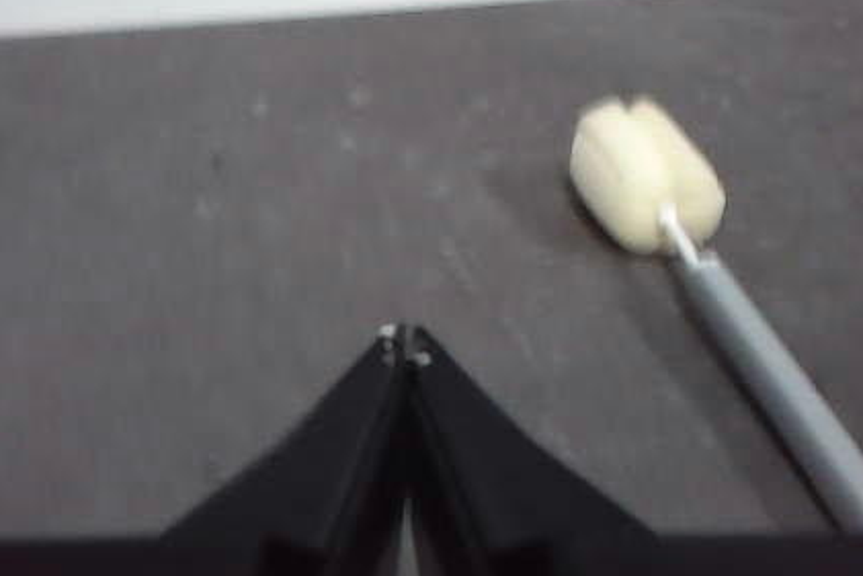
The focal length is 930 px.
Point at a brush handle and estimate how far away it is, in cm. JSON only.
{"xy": [861, 503], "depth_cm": 27.1}
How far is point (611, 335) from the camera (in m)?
0.375
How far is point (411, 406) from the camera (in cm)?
10.9
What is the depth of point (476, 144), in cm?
54.3
